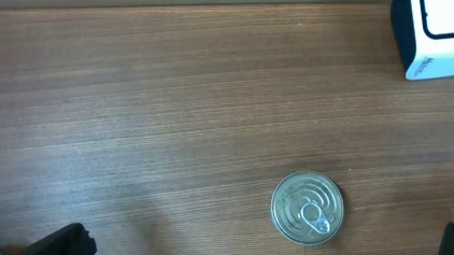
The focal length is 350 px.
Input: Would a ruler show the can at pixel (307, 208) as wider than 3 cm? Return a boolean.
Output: True
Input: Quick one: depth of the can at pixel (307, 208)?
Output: 36.0 cm.
